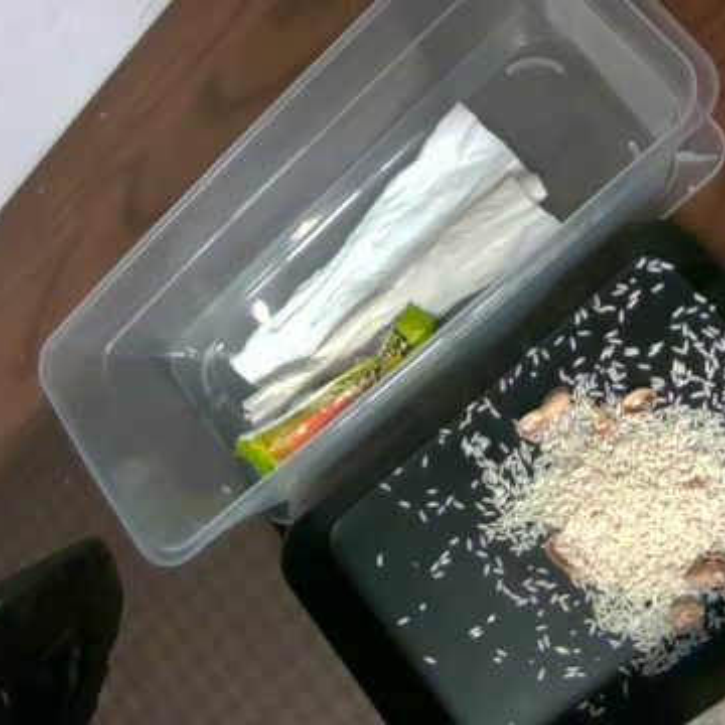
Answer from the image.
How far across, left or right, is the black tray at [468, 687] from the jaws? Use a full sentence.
Lining my fingers up with the black tray at [468, 687] takes a sideways move of 1.8 cm right.

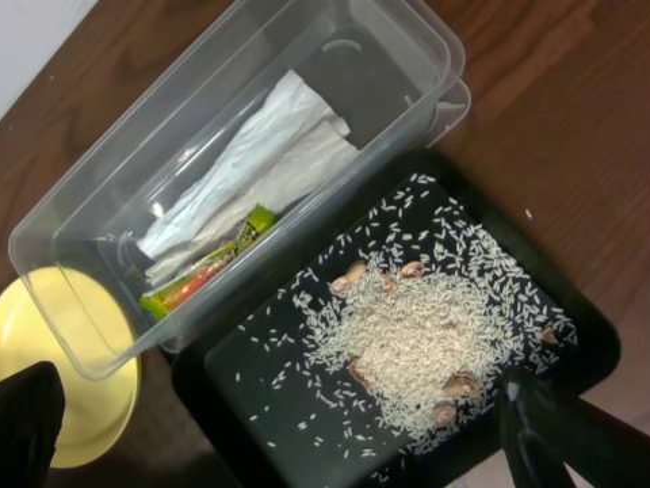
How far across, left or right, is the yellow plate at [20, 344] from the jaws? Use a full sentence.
Lining my fingers up with the yellow plate at [20, 344] takes a sideways move of 26.0 cm left.

